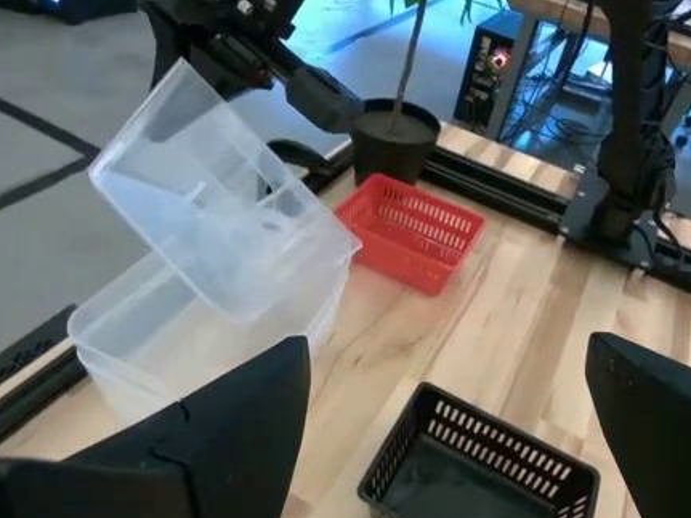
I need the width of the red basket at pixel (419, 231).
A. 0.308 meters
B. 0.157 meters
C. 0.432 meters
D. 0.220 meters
B
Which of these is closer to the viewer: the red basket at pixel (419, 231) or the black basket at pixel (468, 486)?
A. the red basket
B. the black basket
B
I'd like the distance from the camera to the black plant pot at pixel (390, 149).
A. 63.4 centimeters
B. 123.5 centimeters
A
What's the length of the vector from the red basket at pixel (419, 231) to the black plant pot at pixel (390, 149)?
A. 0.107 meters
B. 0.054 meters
A
